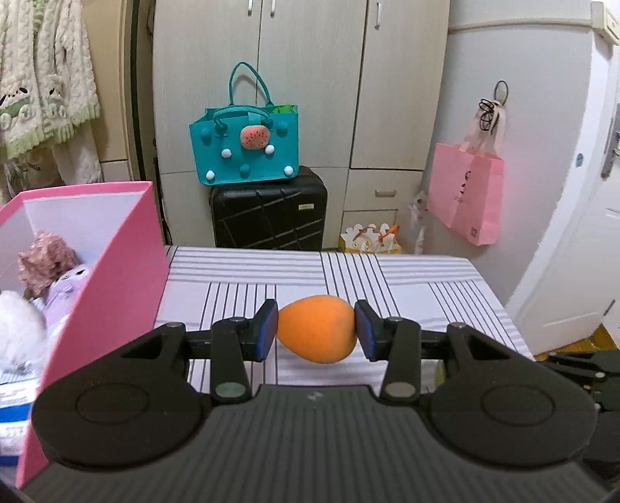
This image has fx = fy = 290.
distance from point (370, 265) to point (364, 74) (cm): 80
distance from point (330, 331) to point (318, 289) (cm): 16
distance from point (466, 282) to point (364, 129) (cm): 80
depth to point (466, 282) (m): 0.34
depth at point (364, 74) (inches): 34
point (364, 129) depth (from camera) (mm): 991
